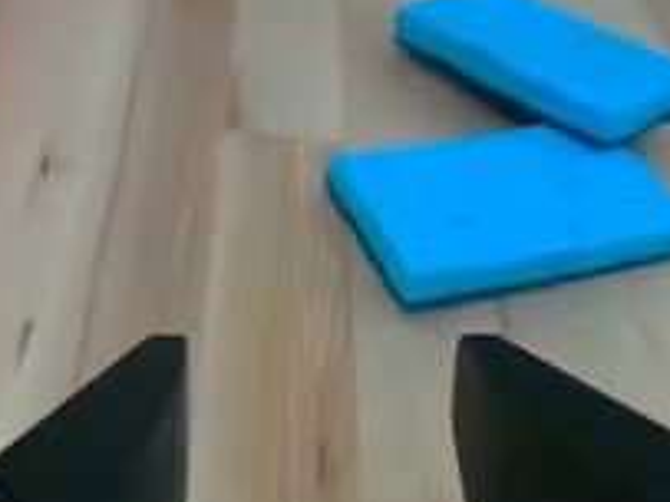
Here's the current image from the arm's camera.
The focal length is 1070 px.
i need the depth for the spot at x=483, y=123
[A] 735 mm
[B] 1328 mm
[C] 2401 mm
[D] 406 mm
D
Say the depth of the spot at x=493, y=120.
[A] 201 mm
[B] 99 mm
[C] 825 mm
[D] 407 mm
D
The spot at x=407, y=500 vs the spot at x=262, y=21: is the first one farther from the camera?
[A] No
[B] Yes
A
